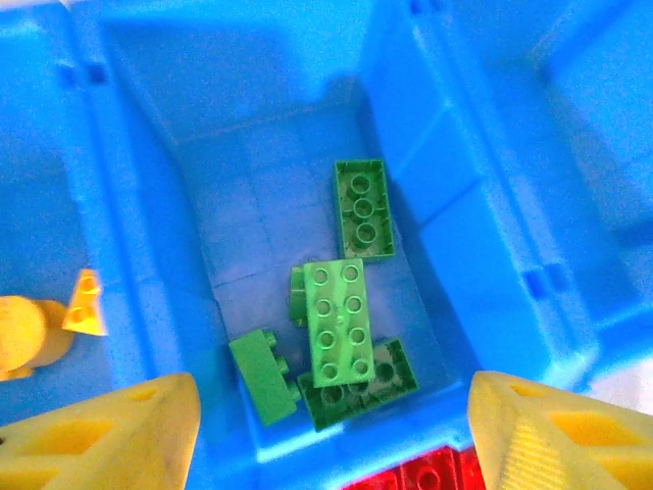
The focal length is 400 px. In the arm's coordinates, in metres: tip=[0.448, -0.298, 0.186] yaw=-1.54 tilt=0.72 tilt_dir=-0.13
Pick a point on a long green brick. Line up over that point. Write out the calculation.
Long green brick: pixel (361, 186)
Going straight down, the gripper lands at: (298, 369)
Offset right in the picture ≈ 0.040 m
Offset up in the picture ≈ 0.115 m
Picture right, in the arm's axes = (cos(yaw), sin(yaw)) = (cos(-1.54), sin(-1.54)) = (0.031, -1.000)
Picture up, in the arm's axes = (-sin(yaw), cos(yaw)) = (1.000, 0.031)
Move = offset right · picture right + offset up · picture up = 0.040 · (0.031, -1.000) + 0.115 · (1.000, 0.031) = (0.116, -0.036) m
Target = tip + move = (0.448, -0.298) + (0.116, -0.036) = (0.564, -0.334) m
Length of the move = √(0.116² + (-0.036)²) = 0.121 m
Lined up to begin with (within 0.02 m)? 0.121 ≥ 0.02, so no
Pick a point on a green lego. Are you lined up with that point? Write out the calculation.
Green lego: pixel (275, 395)
Going straight down, the gripper lands at: (298, 369)
Offset right in the picture ≈ -0.013 m
Offset up in the picture ≈ -0.012 m
Picture right, in the arm's axes = (cos(yaw), sin(yaw)) = (cos(-1.54), sin(-1.54)) = (0.031, -1.000)
Picture up, in the arm's axes = (-sin(yaw), cos(yaw)) = (1.000, 0.031)
Move = offset right · picture right + offset up · picture up = -0.013 · (0.031, -1.000) + (-0.012) · (1.000, 0.031) = (-0.012, 0.013) m
Target = tip + move = (0.448, -0.298) + (-0.012, 0.013) = (0.436, -0.285) m
Length of the move = √((-0.012)² + 0.013²) = 0.018 m
Lined up (within 0.02 m)? 0.018 < 0.02, so yes
